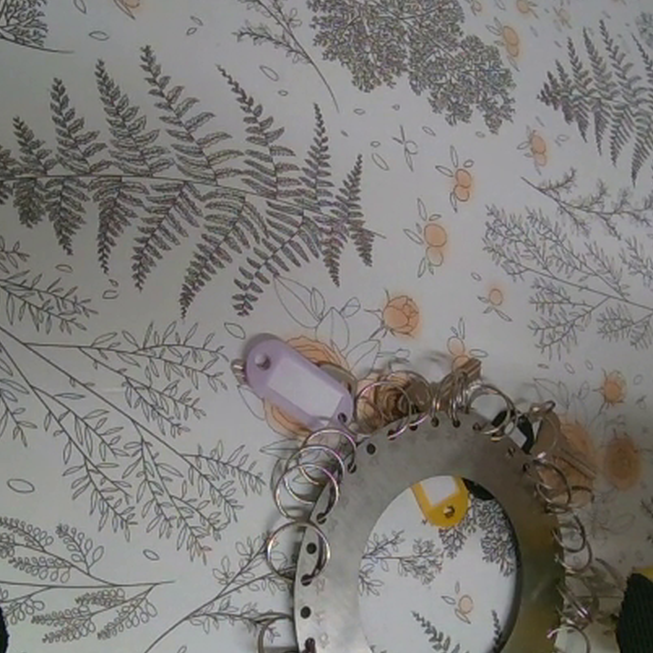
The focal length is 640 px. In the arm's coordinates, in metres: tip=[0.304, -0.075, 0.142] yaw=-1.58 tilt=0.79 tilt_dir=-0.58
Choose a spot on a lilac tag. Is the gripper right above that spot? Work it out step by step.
Lilac tag: at (296, 382)
Going straight down, the gripper lands at: (117, 551)
Offset right in the image ≈ 0.063 m
Offset up in the image ≈ 0.061 m
Image right, in the arm's axes = (cos(yaw), sin(yaw)) = (cos(-1.58), sin(-1.58)) = (-0.009, -1.000)
Image up, in the arm's axes = (-sin(yaw), cos(yaw)) = (1.000, -0.009)
Move = offset right × image right + offset up × image up = 0.063 × (-0.009, -1.000) + 0.061 × (1.000, -0.009) = (0.060, -0.064) m
New position = tip + move = (0.304, -0.075) + (0.060, -0.064) = (0.364, -0.139) m
Length of the move = √(0.060² + (-0.064)²) = 0.088 m
Lined up (within 0.02 m)? 0.088 ≥ 0.02, so no
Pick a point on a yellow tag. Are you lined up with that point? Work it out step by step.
Yellow tag: at (442, 504)
Going straight down, the gripper lands at: (117, 551)
Offset right in the image ≈ 0.135 m
Offset up in the image ≈ 0.013 m
Image right, in the arm's axes = (cos(yaw), sin(yaw)) = (cos(-1.58), sin(-1.58)) = (-0.009, -1.000)
Image up, in the arm's axes = (-sin(yaw), cos(yaw)) = (1.000, -0.009)
Move = offset right × image right + offset up × image up = 0.135 × (-0.009, -1.000) + 0.013 × (1.000, -0.009) = (0.012, -0.135) m
New position = tip + move = (0.304, -0.075) + (0.012, -0.135) = (0.316, -0.210) m
Length of the move = √(0.012² + (-0.135)²) = 0.136 m
Lined up (within 0.02 m)? 0.136 ≥ 0.02, so no
